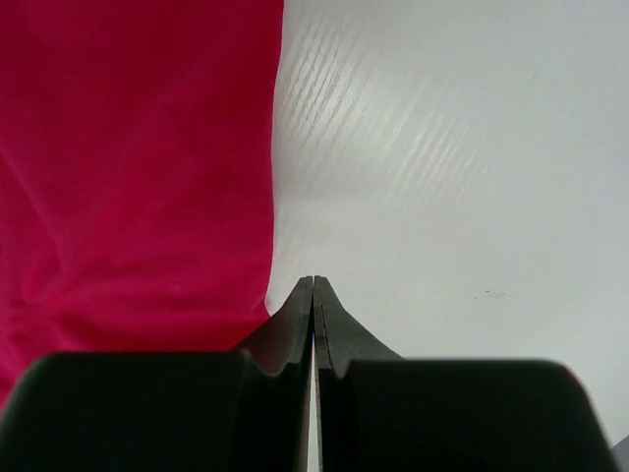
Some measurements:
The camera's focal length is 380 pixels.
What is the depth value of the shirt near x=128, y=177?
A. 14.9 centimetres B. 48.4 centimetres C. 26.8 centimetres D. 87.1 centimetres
A

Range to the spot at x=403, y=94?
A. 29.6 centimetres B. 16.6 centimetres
B

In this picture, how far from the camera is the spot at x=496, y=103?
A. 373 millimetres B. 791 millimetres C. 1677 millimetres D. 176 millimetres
D

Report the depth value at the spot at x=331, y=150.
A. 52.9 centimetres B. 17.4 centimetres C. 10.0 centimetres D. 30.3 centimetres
B

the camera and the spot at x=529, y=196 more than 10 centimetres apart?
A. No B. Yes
B

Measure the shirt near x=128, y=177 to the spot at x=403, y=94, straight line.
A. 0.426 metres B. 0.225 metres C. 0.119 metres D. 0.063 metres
C

